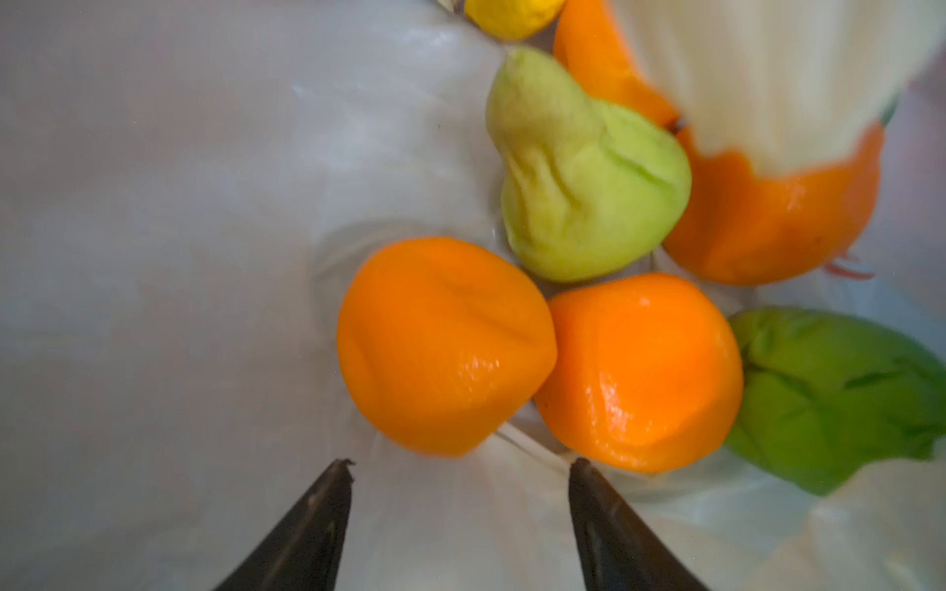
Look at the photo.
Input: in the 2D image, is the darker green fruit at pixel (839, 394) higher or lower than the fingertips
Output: In the 2D image, the darker green fruit at pixel (839, 394) appears higher than the fingertips.
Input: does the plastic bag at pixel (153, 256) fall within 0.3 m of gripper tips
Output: yep
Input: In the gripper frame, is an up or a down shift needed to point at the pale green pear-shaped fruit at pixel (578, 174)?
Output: For pointing at the pale green pear-shaped fruit at pixel (578, 174), the required vertical shift in gripper coordinates is up.
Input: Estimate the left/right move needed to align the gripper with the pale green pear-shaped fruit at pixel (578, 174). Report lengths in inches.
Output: Maybe 1.6 in to the right.
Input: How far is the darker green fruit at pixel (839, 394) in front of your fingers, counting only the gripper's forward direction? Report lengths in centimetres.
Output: Close to 1.8 cm.
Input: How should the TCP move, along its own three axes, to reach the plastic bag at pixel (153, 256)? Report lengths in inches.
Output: In the end effector's own frame, reaching the plastic bag at pixel (153, 256) takes a move of 5.6 in to the left, 1.2 in up and 3.4 in forward.
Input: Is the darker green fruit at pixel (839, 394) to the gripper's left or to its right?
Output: For the darker green fruit at pixel (839, 394), it's right.
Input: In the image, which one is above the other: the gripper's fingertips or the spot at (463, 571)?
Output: In the image, the gripper's fingertips are above the spot at (463, 571).
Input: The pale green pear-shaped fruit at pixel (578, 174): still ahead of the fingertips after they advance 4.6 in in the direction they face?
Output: nope
